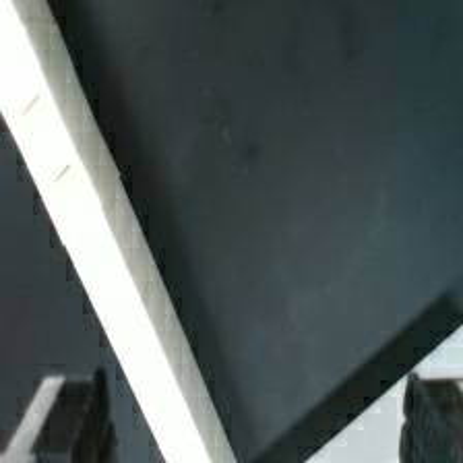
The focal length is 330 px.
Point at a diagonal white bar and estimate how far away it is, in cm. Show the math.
Location: (114, 249)
Opposite edges: (68, 252), (136, 223)
Span in pixels = sqrt((136 - 68)**2 + (252 - 223)**2) = 74 px
Actual span ~ 3.5 cm
Distance = focal length * actual span / span in pixels = 330 * 3.5 / 74 = 15.6 cm
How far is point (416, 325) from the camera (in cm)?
20.3
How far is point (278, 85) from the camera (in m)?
0.172
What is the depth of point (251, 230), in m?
0.187
